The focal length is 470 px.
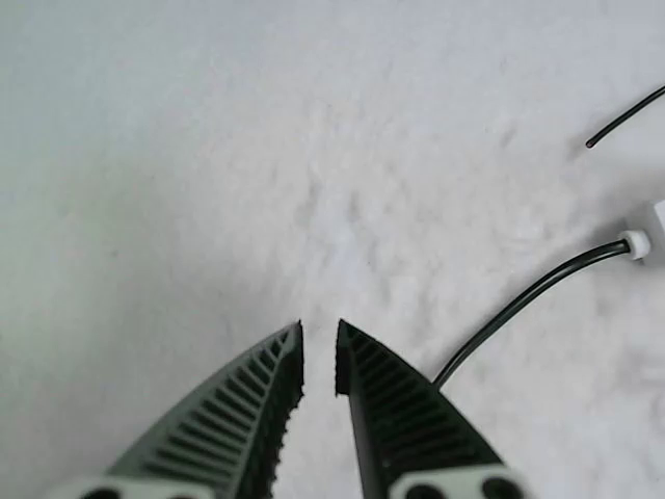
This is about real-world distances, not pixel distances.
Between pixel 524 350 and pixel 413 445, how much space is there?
115mm

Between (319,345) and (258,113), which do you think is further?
(258,113)

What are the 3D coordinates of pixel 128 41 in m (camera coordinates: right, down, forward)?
(-0.114, -0.117, 0.262)

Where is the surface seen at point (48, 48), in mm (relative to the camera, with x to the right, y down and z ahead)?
(-163, -116, 268)

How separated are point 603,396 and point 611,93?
134mm

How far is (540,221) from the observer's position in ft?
0.651

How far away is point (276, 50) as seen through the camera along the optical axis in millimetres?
246

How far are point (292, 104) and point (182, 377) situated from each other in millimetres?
138

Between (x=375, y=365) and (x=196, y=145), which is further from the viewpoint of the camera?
(x=196, y=145)

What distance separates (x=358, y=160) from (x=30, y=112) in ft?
0.598

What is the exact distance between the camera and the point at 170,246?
8.53 inches

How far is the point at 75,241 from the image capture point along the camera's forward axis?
8.82 inches

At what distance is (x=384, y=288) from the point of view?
0.647ft

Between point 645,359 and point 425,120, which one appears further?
point 425,120

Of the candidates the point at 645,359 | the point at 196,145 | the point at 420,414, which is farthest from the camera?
the point at 196,145

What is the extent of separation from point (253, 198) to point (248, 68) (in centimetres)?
7.5

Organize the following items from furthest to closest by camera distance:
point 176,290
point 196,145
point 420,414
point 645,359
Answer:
point 196,145 > point 176,290 > point 645,359 > point 420,414

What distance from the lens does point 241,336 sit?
198 millimetres

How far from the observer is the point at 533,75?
0.727 ft

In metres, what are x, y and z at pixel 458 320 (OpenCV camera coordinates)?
(0.050, 0.028, 0.189)

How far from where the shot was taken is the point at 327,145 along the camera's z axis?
0.224m

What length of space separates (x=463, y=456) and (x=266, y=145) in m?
0.179

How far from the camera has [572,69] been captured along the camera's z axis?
8.66 inches
